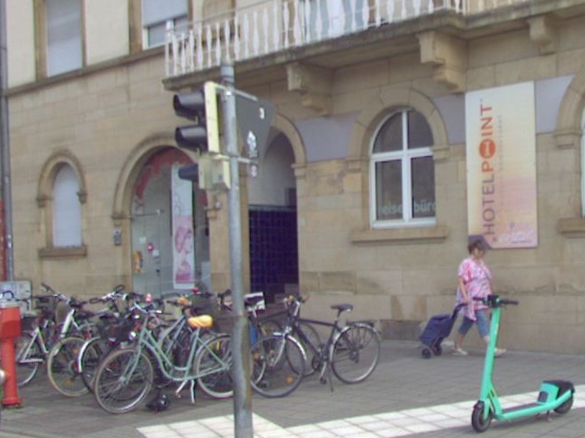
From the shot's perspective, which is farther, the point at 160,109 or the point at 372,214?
the point at 160,109

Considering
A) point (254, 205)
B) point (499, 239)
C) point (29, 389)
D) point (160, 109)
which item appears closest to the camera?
point (29, 389)

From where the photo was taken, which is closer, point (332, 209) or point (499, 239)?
point (499, 239)

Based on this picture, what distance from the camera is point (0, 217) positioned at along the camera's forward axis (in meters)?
21.7

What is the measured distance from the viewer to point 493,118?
41.3 feet

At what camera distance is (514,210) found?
40.5 feet

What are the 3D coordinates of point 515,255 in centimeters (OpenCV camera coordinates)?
(310, 49, 1232)

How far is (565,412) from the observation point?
26.1 feet

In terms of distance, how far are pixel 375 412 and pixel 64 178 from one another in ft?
43.8

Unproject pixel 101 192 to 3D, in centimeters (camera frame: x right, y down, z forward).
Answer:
(-395, -52, 1899)

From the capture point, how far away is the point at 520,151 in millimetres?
12271

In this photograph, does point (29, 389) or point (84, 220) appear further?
point (84, 220)

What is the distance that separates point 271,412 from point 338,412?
716 millimetres

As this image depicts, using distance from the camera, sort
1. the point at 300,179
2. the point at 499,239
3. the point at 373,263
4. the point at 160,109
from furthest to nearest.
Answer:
the point at 160,109 → the point at 300,179 → the point at 373,263 → the point at 499,239

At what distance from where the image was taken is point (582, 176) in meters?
11.8

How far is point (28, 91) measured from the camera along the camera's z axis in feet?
68.6

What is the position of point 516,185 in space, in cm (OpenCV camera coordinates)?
(310, -45, 1234)

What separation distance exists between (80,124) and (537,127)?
1089cm

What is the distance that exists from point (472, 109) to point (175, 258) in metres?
8.91

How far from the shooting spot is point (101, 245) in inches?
749

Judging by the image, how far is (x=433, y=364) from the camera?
11.6 metres

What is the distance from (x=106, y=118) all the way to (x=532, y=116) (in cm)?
980

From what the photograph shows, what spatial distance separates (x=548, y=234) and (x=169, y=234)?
32.0 feet
